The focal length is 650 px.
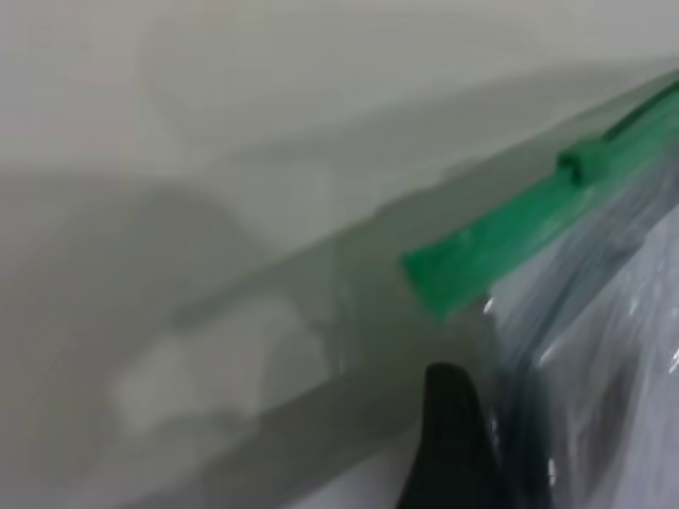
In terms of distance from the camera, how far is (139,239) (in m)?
0.10

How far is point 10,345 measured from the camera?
3.61 inches

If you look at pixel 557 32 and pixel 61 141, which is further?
pixel 557 32

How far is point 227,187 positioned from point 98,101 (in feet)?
0.07

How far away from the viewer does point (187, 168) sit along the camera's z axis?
0.339 ft

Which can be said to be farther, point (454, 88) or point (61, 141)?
point (454, 88)

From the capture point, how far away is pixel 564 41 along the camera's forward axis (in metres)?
0.15

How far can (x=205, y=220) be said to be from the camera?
0.345ft

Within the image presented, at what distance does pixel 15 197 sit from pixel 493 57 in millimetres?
96

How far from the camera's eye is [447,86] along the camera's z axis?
0.421 feet

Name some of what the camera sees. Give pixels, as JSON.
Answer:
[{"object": "slider", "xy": [584, 161]}, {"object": "bag", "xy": [615, 350]}]

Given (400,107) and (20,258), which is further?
(400,107)

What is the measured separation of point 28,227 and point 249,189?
0.110ft

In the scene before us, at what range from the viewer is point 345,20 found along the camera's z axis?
116mm

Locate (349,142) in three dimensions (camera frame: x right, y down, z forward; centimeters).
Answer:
(0.1, -2.1, 11.6)

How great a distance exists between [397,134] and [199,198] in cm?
3.9

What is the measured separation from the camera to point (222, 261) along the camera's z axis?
107mm

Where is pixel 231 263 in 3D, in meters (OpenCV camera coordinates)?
(-0.019, 0.000, 0.108)
